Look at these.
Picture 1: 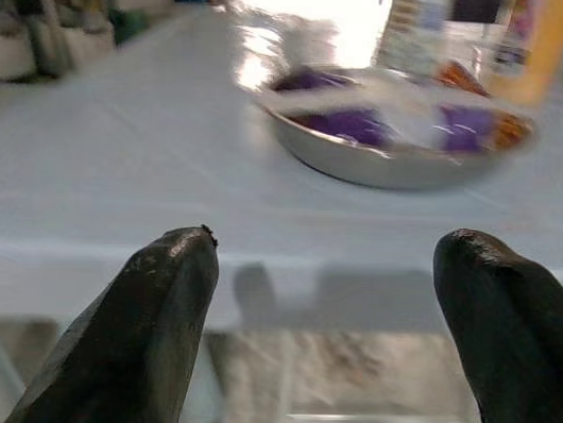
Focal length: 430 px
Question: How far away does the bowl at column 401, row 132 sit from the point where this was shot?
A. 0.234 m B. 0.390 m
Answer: A. 0.234 m

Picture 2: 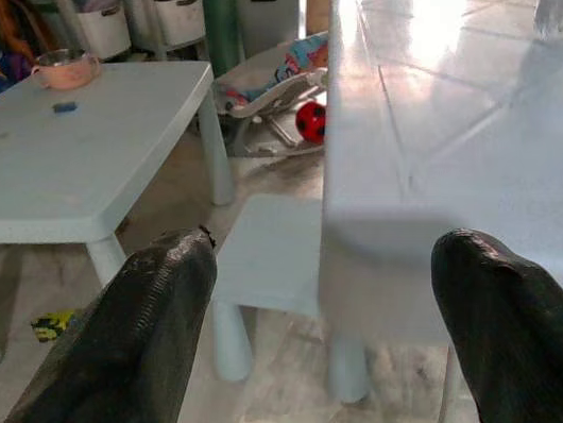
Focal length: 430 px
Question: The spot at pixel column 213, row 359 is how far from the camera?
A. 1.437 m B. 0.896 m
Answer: B. 0.896 m

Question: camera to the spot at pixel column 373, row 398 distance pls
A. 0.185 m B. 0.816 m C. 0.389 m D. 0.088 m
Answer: B. 0.816 m

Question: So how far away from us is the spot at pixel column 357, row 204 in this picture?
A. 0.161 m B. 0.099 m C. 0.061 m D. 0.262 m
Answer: A. 0.161 m

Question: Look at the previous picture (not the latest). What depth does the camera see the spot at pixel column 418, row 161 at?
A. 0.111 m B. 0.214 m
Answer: B. 0.214 m

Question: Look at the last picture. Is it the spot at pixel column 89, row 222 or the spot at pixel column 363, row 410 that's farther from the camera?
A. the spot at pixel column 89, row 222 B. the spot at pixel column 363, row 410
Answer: B. the spot at pixel column 363, row 410

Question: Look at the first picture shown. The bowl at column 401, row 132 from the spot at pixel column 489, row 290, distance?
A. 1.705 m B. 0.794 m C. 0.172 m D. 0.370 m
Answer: C. 0.172 m

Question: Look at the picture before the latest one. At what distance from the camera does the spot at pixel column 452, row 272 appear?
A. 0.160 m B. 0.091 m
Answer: B. 0.091 m

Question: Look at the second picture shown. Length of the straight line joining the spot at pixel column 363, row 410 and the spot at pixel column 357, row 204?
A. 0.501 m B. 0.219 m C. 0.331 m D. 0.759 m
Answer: D. 0.759 m

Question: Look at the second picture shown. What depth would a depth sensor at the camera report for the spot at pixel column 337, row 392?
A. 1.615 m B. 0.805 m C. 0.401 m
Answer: B. 0.805 m

